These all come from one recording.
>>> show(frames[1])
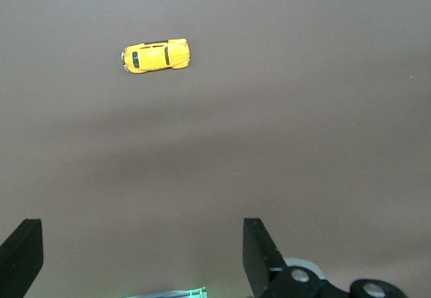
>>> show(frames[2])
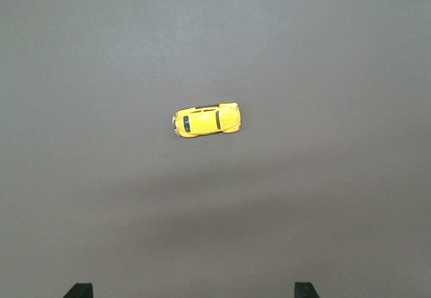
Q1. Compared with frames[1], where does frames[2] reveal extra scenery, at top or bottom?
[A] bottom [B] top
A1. B

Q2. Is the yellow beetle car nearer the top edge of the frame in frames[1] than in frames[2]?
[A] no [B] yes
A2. B

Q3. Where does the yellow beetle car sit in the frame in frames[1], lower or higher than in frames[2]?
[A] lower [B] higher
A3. B

